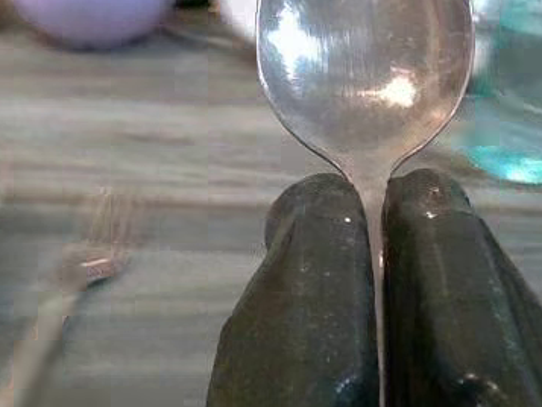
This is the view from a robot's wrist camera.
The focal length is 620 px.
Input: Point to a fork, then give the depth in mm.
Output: <15, 366>, 203 millimeters
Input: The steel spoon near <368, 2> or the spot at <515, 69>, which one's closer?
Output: the steel spoon near <368, 2>
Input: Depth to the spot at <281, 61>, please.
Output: 120 millimeters
